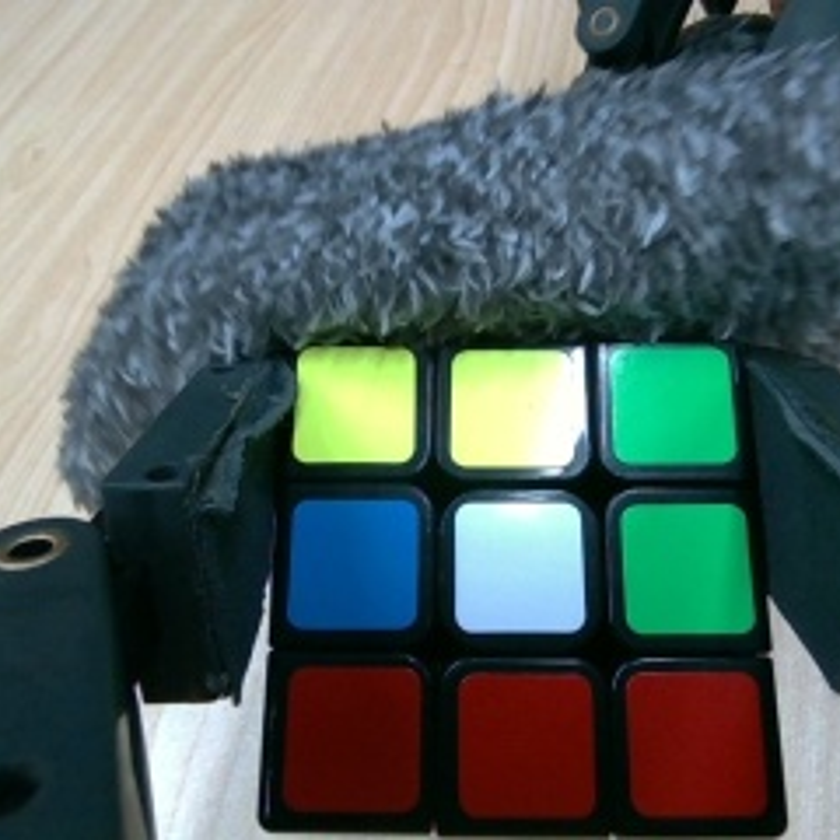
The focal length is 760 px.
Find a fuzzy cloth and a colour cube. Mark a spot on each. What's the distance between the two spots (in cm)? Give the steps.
Fuzzy cloth: pixel (666, 201), depth ≈ 9.0 cm
Colour cube: pixel (523, 666), depth ≈ 8.4 cm
Gap across the image ≈ 5.6 cm
Depth gap = 9.0 - 8.4 = 0.6 cm
Total distance = √(gap across the image² + depth gap²) = √(5.6² + 0.6²) = 5.6 cm
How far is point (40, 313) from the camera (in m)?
0.283
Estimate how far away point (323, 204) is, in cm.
10.1
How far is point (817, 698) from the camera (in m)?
0.170
